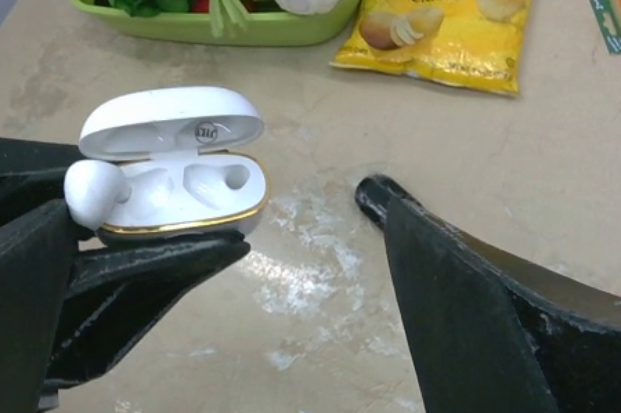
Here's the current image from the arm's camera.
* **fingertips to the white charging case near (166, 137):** 1.1 in
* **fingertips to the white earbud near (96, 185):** 1.4 in
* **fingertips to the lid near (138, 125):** 1.3 in
